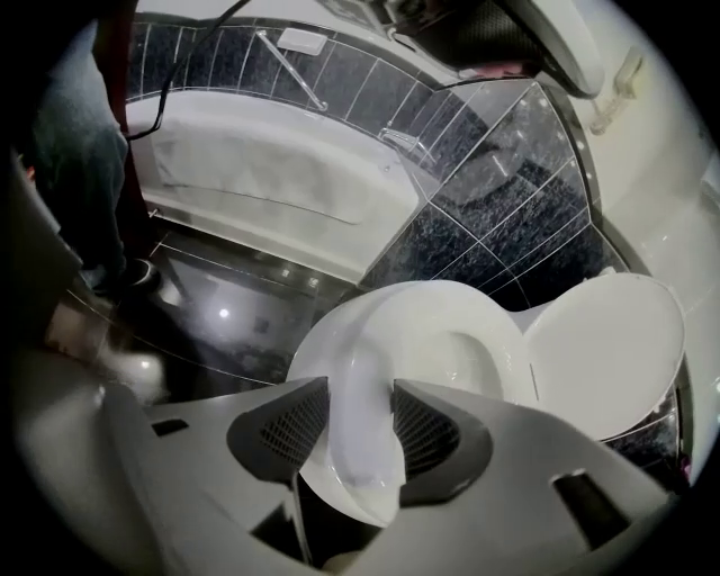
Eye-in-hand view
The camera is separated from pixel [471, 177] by 32 cm.
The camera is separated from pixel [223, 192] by 38 cm.
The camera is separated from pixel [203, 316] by 38 cm.
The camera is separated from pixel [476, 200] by 37 cm.
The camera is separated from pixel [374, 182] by 40 cm.
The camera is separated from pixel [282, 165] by 35 cm.
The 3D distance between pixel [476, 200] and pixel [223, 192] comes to 72 cm.
